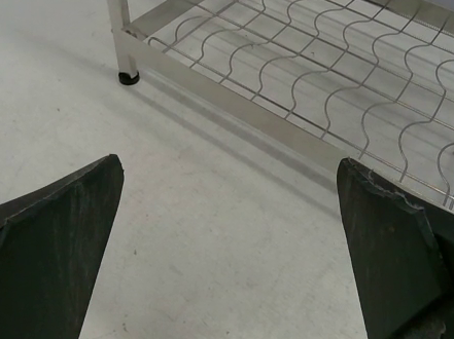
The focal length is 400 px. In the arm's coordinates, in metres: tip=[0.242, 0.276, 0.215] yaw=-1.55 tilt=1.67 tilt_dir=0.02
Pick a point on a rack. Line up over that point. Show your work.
Rack: pixel (338, 63)
Going straight down, the gripper lands at: (220, 338)
Offset right in the picture: about 0.135 m
Offset up in the picture: about 0.320 m
Picture right, in the arm's axes = (cos(yaw), sin(yaw)) = (cos(-1.55), sin(-1.55)) = (0.021, -1.000)
Picture up, in the arm's axes = (-sin(yaw), cos(yaw)) = (1.000, 0.021)
Move = offset right * picture right + offset up * picture up = 0.135 * (0.021, -1.000) + 0.320 * (1.000, 0.021) = (0.323, -0.128) m
Target = tip + move = (0.242, 0.276) + (0.323, -0.128) = (0.565, 0.148) m
Length of the move = sqrt(0.323^2 + (-0.128)^2) = 0.347 m
Lined up before the move (within 0.02 m)? 0.347 >= 0.02, so no
